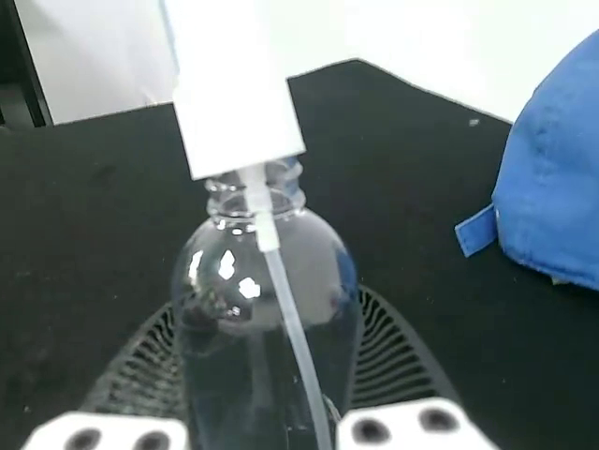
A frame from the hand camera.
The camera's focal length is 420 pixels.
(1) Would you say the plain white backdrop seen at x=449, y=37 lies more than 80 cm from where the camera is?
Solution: no
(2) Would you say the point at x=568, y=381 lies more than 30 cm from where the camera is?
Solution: no
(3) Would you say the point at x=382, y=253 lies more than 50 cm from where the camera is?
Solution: no
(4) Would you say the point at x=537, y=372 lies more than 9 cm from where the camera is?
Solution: yes
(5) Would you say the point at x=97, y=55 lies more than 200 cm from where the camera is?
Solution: no
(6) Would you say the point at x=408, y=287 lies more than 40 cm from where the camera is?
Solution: no
